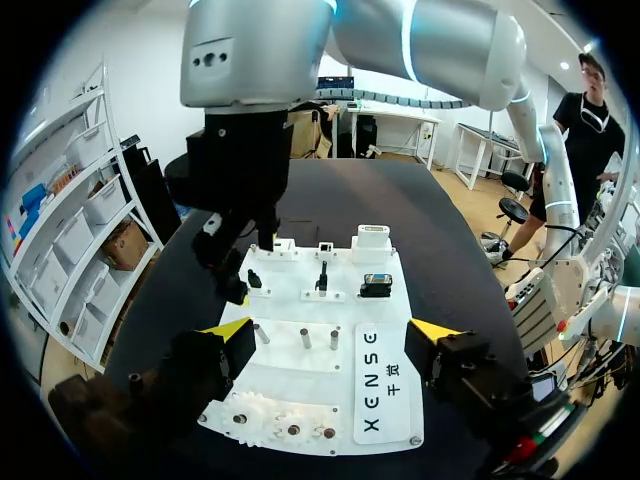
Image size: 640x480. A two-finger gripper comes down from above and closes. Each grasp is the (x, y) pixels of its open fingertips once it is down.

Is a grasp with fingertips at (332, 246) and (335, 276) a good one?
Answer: No

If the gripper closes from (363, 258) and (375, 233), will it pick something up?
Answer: Yes

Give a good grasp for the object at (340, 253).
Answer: [[347, 244], [397, 243]]

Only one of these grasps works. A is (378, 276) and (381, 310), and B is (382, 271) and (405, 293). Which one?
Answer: A

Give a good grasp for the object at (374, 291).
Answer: [[357, 275], [377, 310]]

